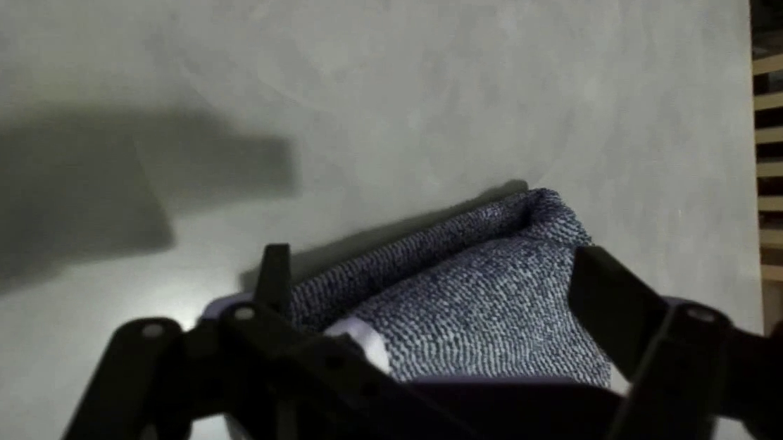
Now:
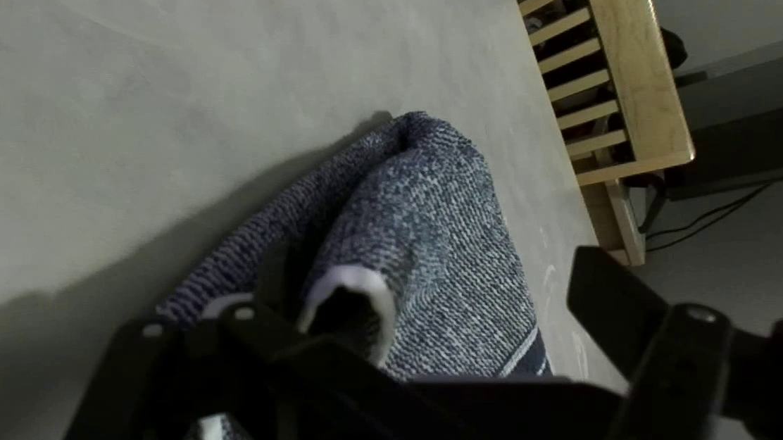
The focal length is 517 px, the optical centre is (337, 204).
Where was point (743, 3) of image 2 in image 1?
out of view
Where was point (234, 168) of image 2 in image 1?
[353, 216]
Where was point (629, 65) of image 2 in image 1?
out of view
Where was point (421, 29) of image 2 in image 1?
[597, 97]
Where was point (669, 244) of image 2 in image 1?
out of view
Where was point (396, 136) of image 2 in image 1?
[520, 211]
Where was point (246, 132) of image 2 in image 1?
[374, 187]
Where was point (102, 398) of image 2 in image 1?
on the gripper
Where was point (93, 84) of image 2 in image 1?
[262, 140]
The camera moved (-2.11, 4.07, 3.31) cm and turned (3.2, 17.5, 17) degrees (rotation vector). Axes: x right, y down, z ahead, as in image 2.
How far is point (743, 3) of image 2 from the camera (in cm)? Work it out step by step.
Match in image 1: out of view, so can't triangulate
Depth by eye ≈ 280.4 cm
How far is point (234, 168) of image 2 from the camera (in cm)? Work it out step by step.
Match in image 1: (353, 216)
Lens distortion: small
Without the rotation = (353, 216) rotated by (-3.2, -17.5, -17) degrees = (201, 264)
Shift in y = 264 - 168 = 96 px
Pixels from centre = 264 - 204 = 60 px
Depth = (focal length · move down - pixels from centre · move ahead) / shift = (517 · 4.07 - 60 · 3.31) / 96 = (2104.19 - 198.6) / 96 = 1905.59 / 96 = 19.8 cm
